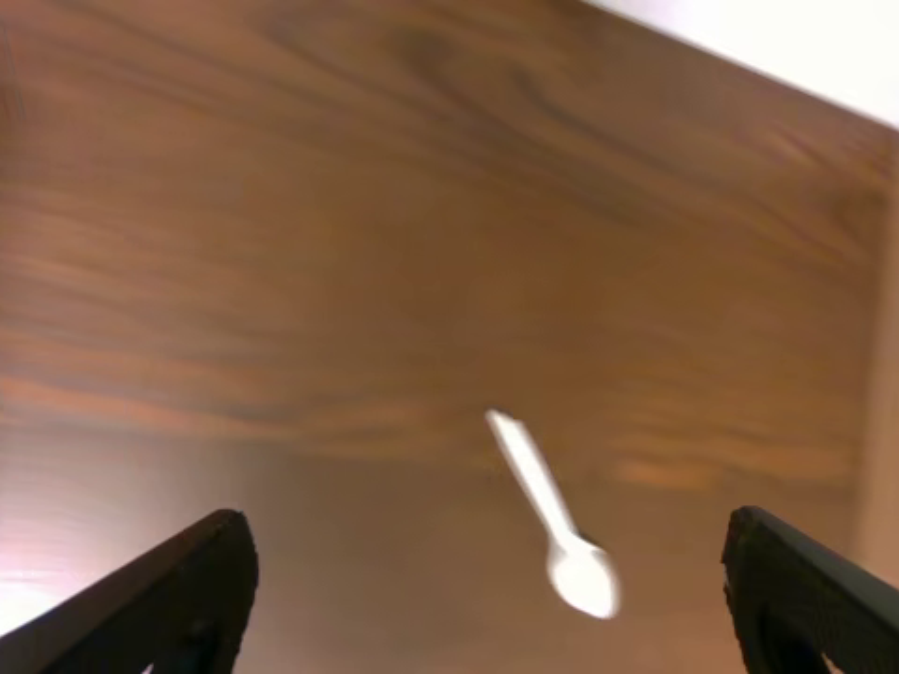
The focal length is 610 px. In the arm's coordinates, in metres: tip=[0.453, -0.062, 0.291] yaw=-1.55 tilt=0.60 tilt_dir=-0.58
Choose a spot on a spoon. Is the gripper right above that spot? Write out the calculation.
Spoon: at (581, 570)
Where the gripper would land: (301, 415)
Gap right in the image ≈ 0.200 m
Gap up in the image ≈ -0.115 m
Image right, in the arm's axes = (cos(yaw), sin(yaw)) = (cos(-1.55), sin(-1.55)) = (0.021, -1.000)
Image up, in the arm's axes = (-sin(yaw), cos(yaw)) = (1.000, 0.021)
Move = gap right * image right + gap up * image up = 0.200 * (0.021, -1.000) + (-0.115) * (1.000, 0.021) = (-0.111, -0.202) m
Target = tip + move = (0.453, -0.062) + (-0.111, -0.202) = (0.342, -0.264) m
Distance to move = sqrt((-0.111)^2 + (-0.202)^2) = 0.230 m
Lined up (within 0.02 m)? 0.230 >= 0.02, so no
